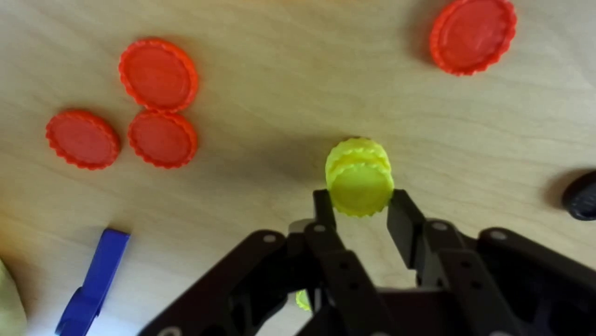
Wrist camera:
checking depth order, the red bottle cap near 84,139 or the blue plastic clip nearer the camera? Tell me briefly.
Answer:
Closer: the red bottle cap
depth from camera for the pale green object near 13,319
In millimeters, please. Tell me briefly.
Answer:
Approximately 246 millimeters.
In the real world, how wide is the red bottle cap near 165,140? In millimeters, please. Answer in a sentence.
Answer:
I'd estimate 32 millimeters.
